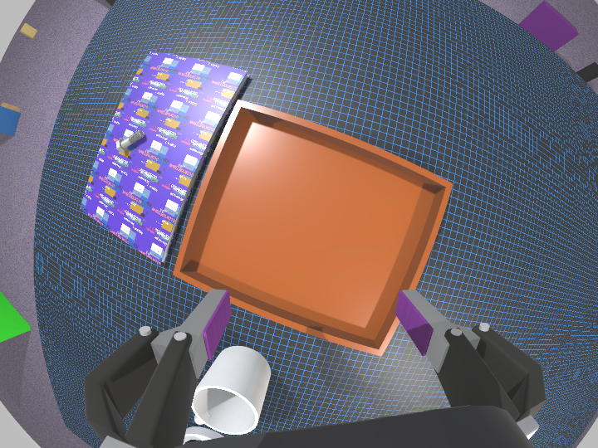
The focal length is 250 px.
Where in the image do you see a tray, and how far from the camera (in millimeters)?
(311,227), 254 millimeters

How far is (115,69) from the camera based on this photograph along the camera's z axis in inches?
10.45

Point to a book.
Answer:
(166, 151)

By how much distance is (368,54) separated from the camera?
248 mm

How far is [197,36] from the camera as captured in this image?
0.26 m

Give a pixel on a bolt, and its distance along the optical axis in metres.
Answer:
(129, 141), 0.242 metres

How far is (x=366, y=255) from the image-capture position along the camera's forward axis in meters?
0.25

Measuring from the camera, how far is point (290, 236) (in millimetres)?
255

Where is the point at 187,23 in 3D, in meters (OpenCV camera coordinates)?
(-0.160, -0.288, 0.258)

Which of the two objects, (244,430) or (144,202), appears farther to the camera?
(144,202)

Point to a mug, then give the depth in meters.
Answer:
(237, 378), 0.202 meters

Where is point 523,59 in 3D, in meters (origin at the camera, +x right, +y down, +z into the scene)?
(0.369, -0.271, 0.233)

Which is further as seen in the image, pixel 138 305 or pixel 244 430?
pixel 138 305

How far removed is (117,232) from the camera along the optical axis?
0.26 meters

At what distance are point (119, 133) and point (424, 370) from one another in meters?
0.49

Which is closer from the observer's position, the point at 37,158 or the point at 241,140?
the point at 241,140

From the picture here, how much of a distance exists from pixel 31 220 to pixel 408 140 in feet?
6.81

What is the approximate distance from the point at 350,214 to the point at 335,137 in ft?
0.26

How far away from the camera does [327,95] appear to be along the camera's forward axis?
9.94 inches

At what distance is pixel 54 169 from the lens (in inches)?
10.84

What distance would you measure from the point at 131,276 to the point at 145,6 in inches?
17.50
